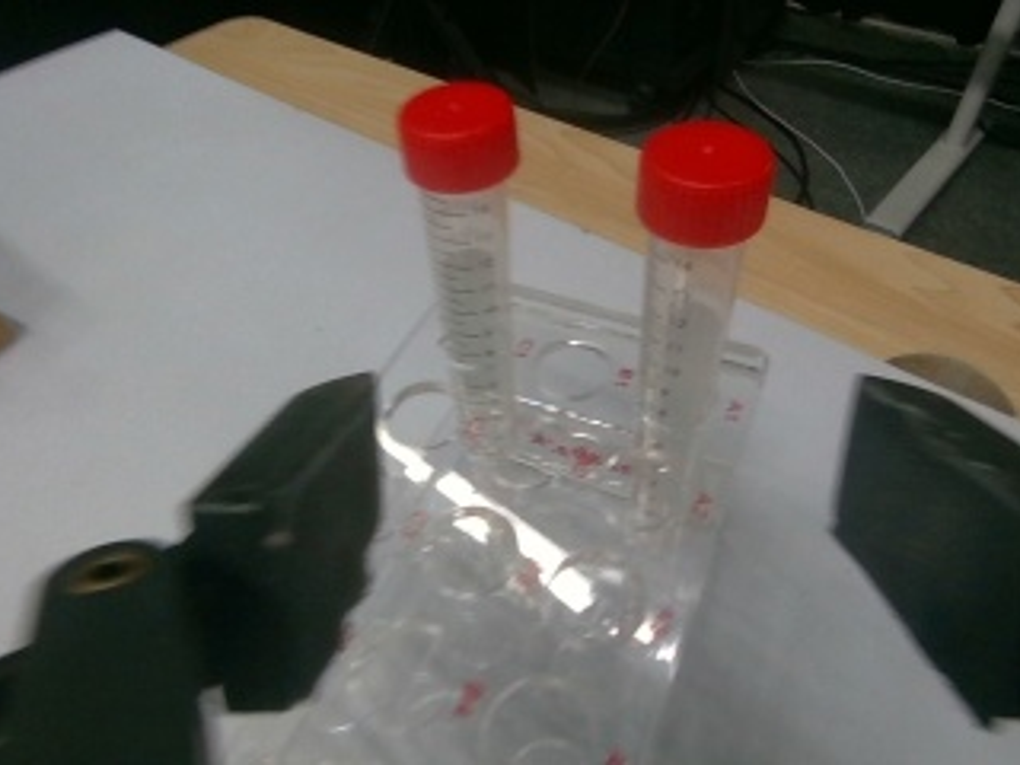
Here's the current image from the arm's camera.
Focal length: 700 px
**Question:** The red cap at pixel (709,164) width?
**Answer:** 2.0 centimetres.

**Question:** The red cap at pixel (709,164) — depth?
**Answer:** 10.4 centimetres.

